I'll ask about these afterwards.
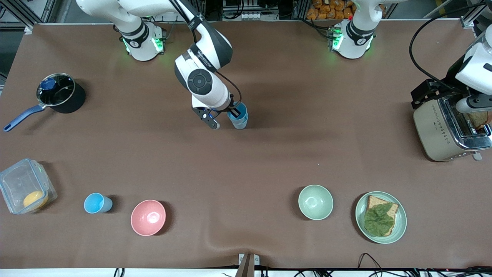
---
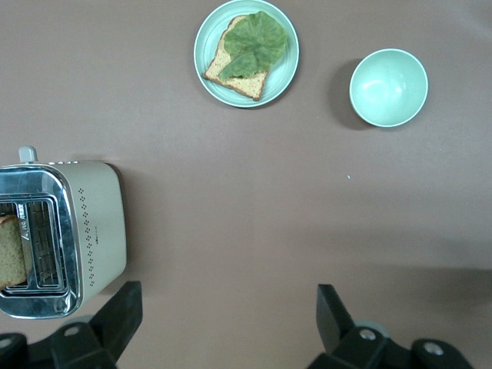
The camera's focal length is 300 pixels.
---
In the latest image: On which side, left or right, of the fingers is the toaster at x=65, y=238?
left
